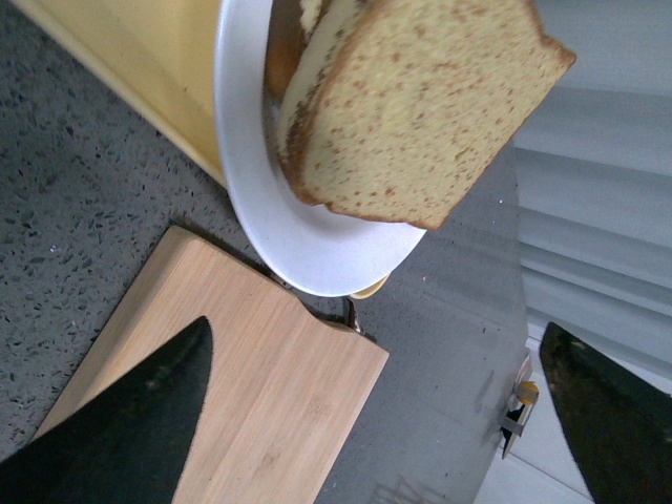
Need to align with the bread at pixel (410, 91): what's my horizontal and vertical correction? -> Right 1.6 cm, up 4.4 cm.
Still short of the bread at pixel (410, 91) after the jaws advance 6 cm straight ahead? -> Yes.
